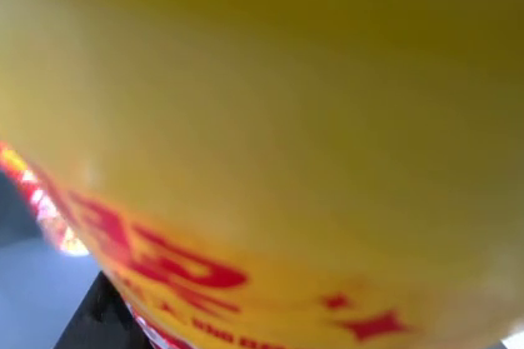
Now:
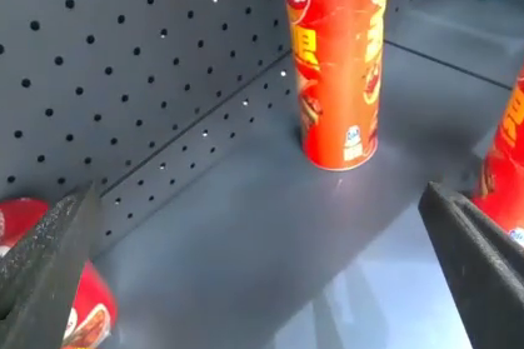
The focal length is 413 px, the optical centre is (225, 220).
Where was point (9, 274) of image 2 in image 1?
on the gripper
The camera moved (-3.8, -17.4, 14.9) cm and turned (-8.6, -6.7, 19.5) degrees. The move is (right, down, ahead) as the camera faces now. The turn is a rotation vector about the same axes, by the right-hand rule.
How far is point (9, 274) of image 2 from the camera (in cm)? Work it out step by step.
In image 1: it moves with the camera, so can't triangulate
Estimated depth ~ 8.6 cm
